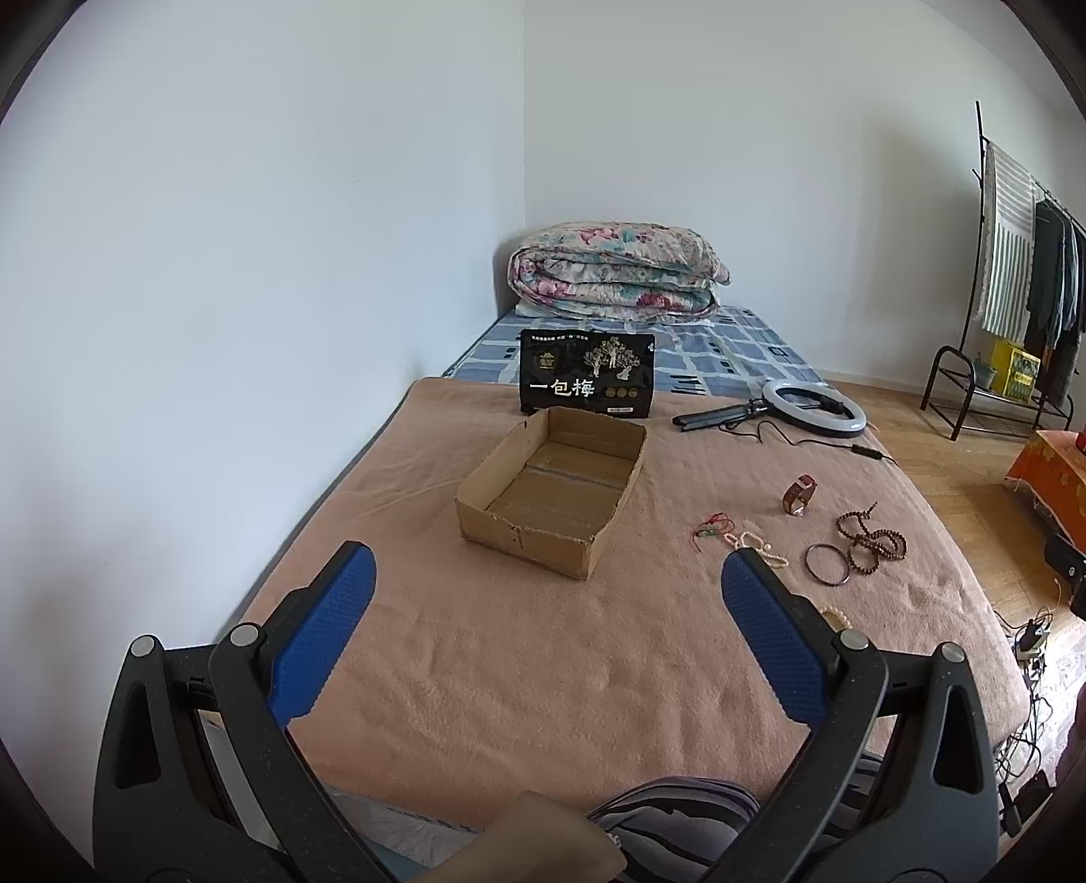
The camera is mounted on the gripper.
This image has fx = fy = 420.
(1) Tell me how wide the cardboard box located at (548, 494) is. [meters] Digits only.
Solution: 0.185
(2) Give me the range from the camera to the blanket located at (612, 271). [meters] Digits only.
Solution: 1.292
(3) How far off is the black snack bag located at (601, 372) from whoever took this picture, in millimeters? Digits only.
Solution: 715
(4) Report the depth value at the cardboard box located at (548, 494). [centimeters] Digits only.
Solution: 54.7
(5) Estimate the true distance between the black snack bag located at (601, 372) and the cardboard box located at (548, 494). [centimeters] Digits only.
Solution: 26.5
